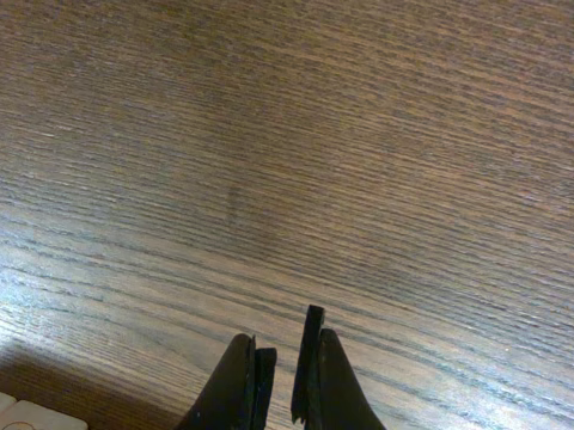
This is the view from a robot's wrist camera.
Tell me the distance between the camera and the point at column 316, row 220. (Unit: metres)
Approx. 0.123 m

Between the point at column 168, row 369 and the point at column 83, row 152, how far is it (metres)?
Approx. 0.081 m

distance camera the point at column 54, row 374
(Unit: metres)
Approx. 0.138 m

Estimate the real-world distance between the point at column 206, row 151 and the point at column 316, row 220. (Unit: metres)
Approx. 0.041 m

